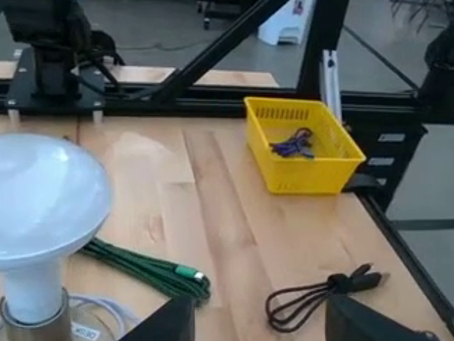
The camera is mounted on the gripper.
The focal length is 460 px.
Q: Determine the axial distance between the fingertips and the yellow basket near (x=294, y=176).
A: About 41cm, forward only.
Q: Does aligning the hand with the white lamp-like stand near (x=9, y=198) involve moving right?
A: nope
Q: Lateral offset, tool tip to the yellow basket?
A: Estimate: 7cm to the right.
Q: How far is the white lamp-like stand from me, looking through this camera?
A: Somewhere near 21cm.
